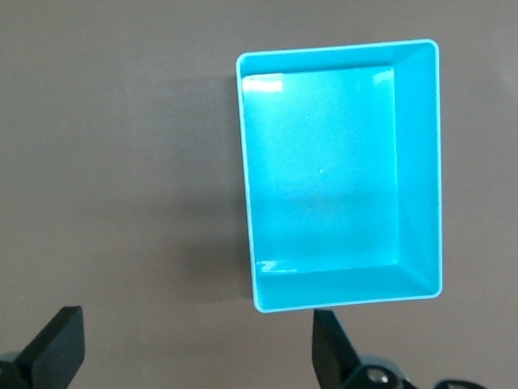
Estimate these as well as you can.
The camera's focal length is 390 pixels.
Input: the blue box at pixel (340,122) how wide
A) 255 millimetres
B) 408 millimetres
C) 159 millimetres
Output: A
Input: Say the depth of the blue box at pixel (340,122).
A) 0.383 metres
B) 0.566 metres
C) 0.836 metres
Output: B
